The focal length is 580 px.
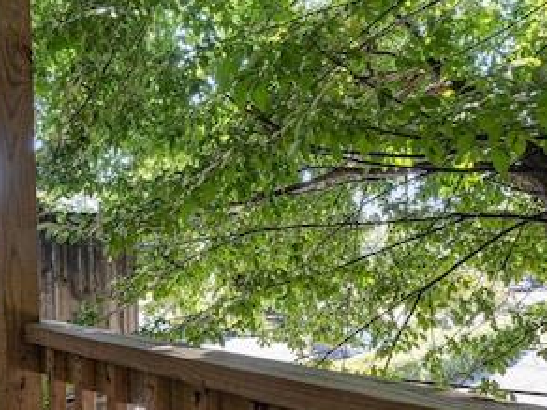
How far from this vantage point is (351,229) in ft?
11.0

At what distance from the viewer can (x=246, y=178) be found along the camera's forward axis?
91.7 inches

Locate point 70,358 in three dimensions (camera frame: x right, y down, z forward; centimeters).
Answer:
(-46, 34, 122)

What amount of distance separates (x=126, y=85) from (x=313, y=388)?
2050 millimetres

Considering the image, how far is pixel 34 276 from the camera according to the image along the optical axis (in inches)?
53.1

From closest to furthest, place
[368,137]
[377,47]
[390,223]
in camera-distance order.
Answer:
1. [368,137]
2. [377,47]
3. [390,223]

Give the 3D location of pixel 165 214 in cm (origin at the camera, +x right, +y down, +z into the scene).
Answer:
(-46, 4, 238)

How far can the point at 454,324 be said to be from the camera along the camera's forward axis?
3478 millimetres

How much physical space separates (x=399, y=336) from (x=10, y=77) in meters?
2.48

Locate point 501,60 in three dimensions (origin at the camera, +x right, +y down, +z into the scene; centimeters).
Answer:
(105, -66, 302)

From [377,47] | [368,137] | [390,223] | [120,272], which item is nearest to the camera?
[368,137]

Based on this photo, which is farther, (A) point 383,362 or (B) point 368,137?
(A) point 383,362

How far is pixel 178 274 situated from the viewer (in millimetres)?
3130

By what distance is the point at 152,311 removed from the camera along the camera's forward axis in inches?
149

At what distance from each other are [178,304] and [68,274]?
1.33 m

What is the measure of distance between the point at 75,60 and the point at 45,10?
0.70 meters

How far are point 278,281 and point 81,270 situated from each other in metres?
2.12

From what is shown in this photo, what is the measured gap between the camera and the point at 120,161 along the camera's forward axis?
10.9 feet

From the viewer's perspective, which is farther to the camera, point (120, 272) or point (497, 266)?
point (120, 272)

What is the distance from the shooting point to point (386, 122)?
6.68ft

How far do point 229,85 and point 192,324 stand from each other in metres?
1.66

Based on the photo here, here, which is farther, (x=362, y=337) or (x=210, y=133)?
(x=362, y=337)

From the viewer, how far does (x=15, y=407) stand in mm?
1287
